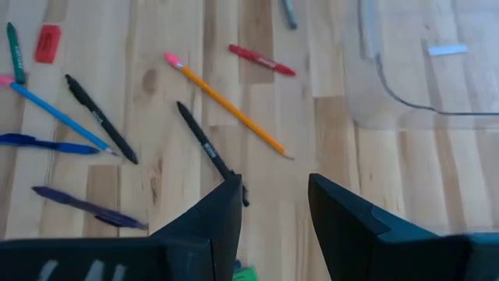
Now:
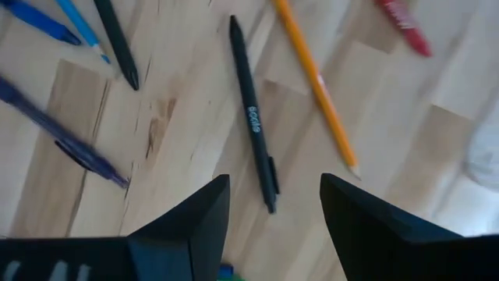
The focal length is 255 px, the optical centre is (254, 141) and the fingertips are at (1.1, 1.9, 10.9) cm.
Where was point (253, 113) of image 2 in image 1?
[208, 147]
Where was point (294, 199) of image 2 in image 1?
[260, 192]
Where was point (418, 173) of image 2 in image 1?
[329, 139]
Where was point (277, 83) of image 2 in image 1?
[217, 125]
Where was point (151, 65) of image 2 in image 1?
[141, 146]
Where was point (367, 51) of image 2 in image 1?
[260, 86]
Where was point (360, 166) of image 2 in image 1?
[290, 150]
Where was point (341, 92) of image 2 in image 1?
[256, 113]
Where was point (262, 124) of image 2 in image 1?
[217, 151]
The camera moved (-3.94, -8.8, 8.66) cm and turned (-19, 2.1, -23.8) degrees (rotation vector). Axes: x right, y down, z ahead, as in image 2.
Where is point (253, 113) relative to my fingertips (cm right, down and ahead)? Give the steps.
In image 1: (208, 147)
Lens distortion: small
Corrected for the turn = (208, 147) rotated by (19, -2.1, 23.8) degrees = (215, 39)
Parallax in y = 39 - 113 = -74 px
Pixels from centre = 39 - 141 = -102 px
Depth = (focal length * move down - pixels from centre * move ahead) / parallax = (255 * (-8.8) - (-102) * 8.66) / (-74) = (-2244 - (-883.32)) / (-74) = -1360.68 / (-74) = 18.4 cm
Right of the camera = (x - centre x) * depth / focal length = (253 - 254) * 18.4 / 255 = -0.1 cm
Down from the camera = (y - centre y) * depth / focal length = (113 - 141) * 18.4 / 255 = -2.0 cm
Offset = (right, down, depth) - fingertips = (-0.1, -2.0, 18.4) - (1.1, 1.9, 10.9) = (-1.2, -3.9, 7.5) cm
Would the fingertips close on that exact spot? no
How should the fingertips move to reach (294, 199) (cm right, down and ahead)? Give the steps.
In image 1: (260, 192)
Lens distortion: small
Corrected for the turn = (260, 192) rotated by (19, -2.1, 23.8) degrees = (247, 105)
Parallax in y = 105 - 199 = -94 px
Pixels from centre = 105 - 141 = -36 px
Depth = (focal length * move down - pixels from centre * move ahead) / parallax = (255 * (-8.8) - (-36) * 8.66) / (-94) = (-2244 - (-311.76)) / (-94) = -1932.24 / (-94) = 20.6 cm
Right of the camera = (x - centre x) * depth / focal length = (294 - 254) * 20.6 / 255 = 3.2 cm
Down from the camera = (y - centre y) * depth / focal length = (199 - 141) * 20.6 / 255 = 4.7 cm
Offset = (right, down, depth) - fingertips = (3.2, 4.7, 20.6) - (1.1, 1.9, 10.9) = (2.1, 2.8, 9.7) cm
Would the fingertips close on that exact spot? no
